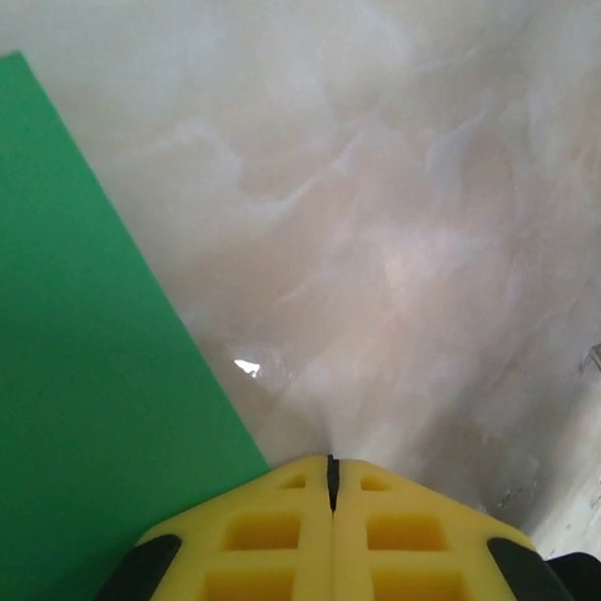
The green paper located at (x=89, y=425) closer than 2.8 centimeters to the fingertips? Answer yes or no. no
